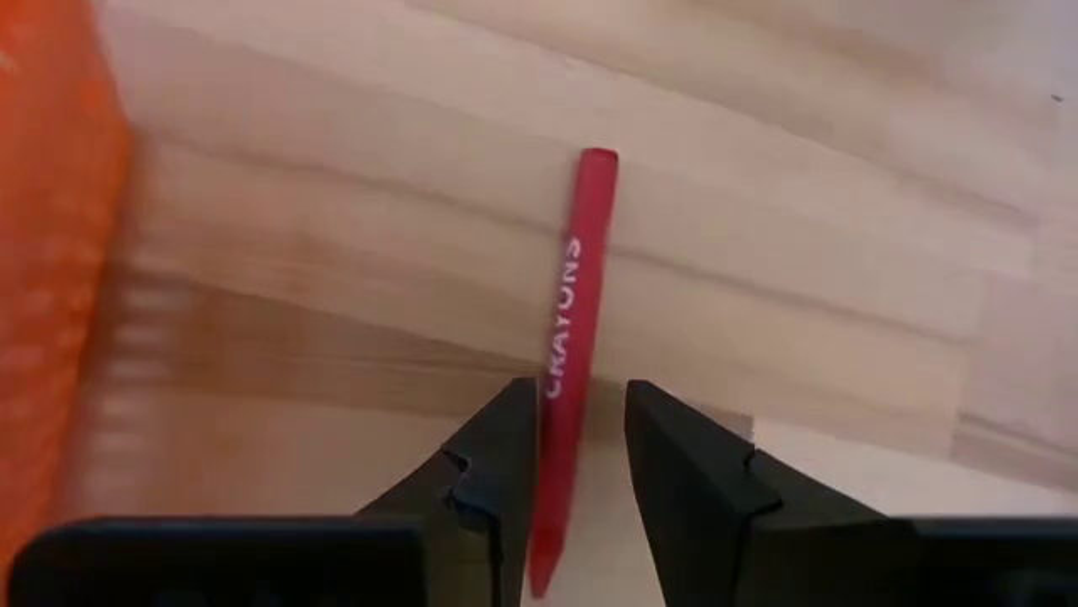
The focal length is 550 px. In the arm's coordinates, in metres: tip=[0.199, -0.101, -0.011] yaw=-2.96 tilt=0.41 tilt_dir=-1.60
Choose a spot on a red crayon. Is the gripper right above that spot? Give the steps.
Red crayon: at (580, 277)
Spot straight below the gripper: (587, 399)
Offset right in the image: about -0.002 m
Offset up in the image: about 0.025 m
Image right, in the arm's axes = (cos(yaw), sin(yaw)) = (cos(-2.96), sin(-2.96)) = (-0.984, -0.181)
Image up, in the arm's axes = (-sin(yaw), cos(yaw)) = (0.181, -0.984)
Move = offset right * image right + offset up * image up = -0.002 * (-0.984, -0.181) + 0.025 * (0.181, -0.984) = (0.006, -0.024) m
Goal = tip + move = (0.199, -0.101) + (0.006, -0.024) = (0.205, -0.125) m
Distance to move = sqrt(0.006^2 + (-0.024)^2) = 0.025 m
Lined up (within 0.02 m)? 0.025 >= 0.02, so no
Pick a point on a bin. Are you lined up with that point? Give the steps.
Bin: at (49, 253)
Spot straight below the gripper: (587, 399)
Offset right in the image: about -0.087 m
Offset up in the image: about 0.025 m
Image right, in the arm's axes = (cos(yaw), sin(yaw)) = (cos(-2.96), sin(-2.96)) = (-0.984, -0.181)
Image up, in the arm's axes = (-sin(yaw), cos(yaw)) = (0.181, -0.984)
Move = offset right * image right + offset up * image up = -0.087 * (-0.984, -0.181) + 0.025 * (0.181, -0.984) = (0.090, -0.009) m
Goal = tip + move = (0.199, -0.101) + (0.090, -0.009) = (0.289, -0.110) m
Distance to move = sqrt(0.090^2 + (-0.009)^2) = 0.090 m
Lined up (within 0.02 m)? 0.090 >= 0.02, so no
